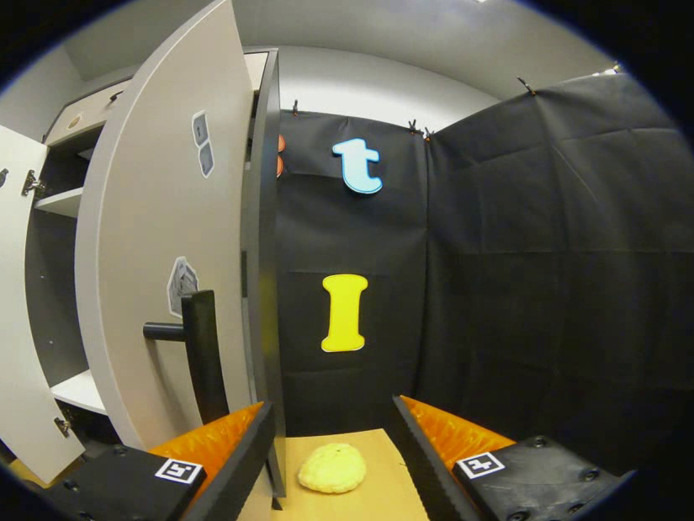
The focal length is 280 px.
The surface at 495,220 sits 795 mm from the camera.
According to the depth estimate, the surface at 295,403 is 910 mm from the camera.
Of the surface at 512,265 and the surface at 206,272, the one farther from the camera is the surface at 512,265.
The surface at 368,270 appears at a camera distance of 1003 mm.
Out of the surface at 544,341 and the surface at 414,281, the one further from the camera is the surface at 414,281.
